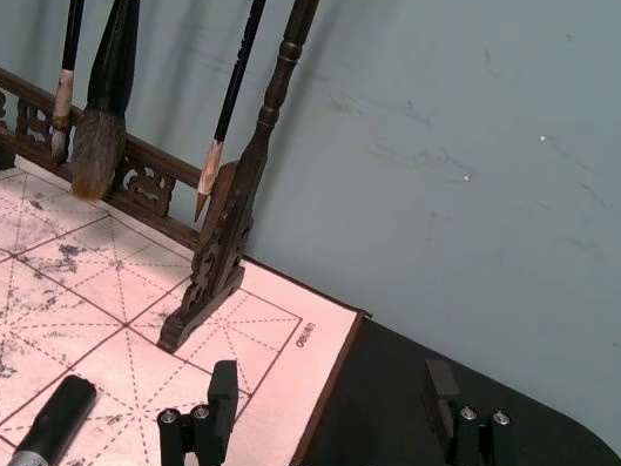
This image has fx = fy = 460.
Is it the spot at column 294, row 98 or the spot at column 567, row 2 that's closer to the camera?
The spot at column 567, row 2
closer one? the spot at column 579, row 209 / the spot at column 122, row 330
The spot at column 122, row 330
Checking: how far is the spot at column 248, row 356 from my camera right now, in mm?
330 millimeters
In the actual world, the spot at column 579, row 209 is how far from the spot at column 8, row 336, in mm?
408 millimeters
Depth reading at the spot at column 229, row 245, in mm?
320 millimeters
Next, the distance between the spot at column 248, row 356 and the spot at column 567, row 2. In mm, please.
333 millimeters
